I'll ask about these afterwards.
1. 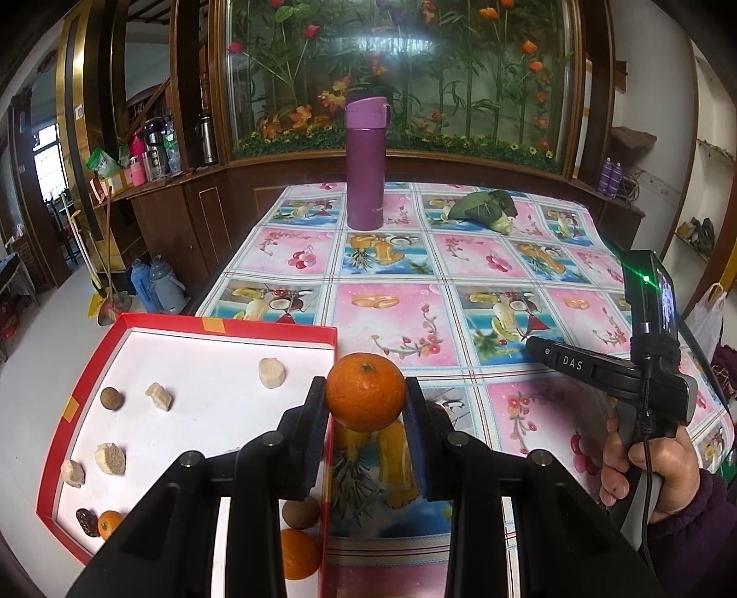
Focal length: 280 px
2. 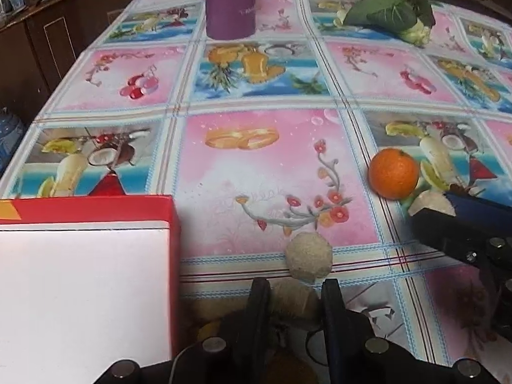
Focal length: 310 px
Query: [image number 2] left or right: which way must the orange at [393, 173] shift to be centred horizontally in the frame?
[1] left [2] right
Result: 1
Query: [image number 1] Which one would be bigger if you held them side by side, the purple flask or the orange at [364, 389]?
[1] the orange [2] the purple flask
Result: 2
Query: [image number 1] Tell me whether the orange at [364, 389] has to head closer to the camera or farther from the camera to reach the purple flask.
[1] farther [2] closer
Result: 1
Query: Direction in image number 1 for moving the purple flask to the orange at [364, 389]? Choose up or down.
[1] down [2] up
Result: 1
